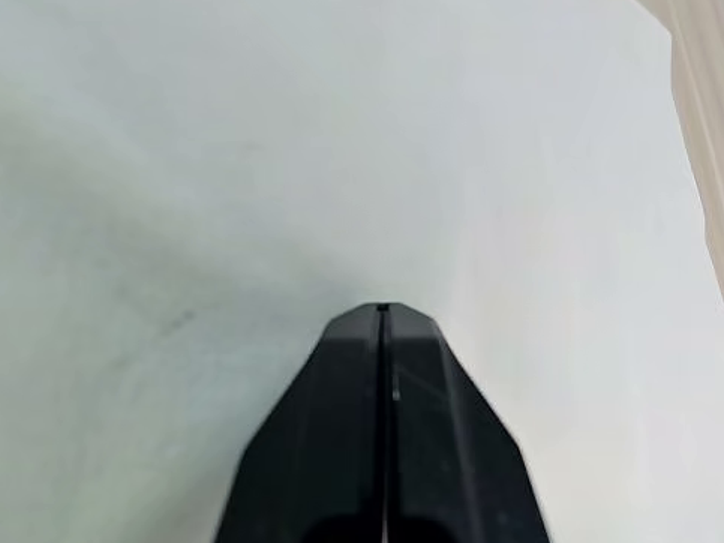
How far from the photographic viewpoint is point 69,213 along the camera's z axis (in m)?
0.08

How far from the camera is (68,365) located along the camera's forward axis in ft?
0.23

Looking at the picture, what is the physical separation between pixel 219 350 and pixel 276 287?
0.65 inches

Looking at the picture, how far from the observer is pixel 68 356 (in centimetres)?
7.1

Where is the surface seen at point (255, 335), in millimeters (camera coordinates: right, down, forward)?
(-20, 12, 85)

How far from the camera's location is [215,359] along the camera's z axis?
8.0 cm

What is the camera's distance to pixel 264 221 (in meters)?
0.09

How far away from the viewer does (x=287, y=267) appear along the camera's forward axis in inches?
3.60

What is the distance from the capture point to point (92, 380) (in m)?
0.07

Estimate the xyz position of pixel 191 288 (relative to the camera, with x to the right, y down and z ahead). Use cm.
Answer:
(-3.1, 0.3, 8.0)

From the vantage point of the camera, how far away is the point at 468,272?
0.404 feet

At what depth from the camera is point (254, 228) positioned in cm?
8.9

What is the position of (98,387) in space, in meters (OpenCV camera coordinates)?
(-0.043, 0.019, 0.072)
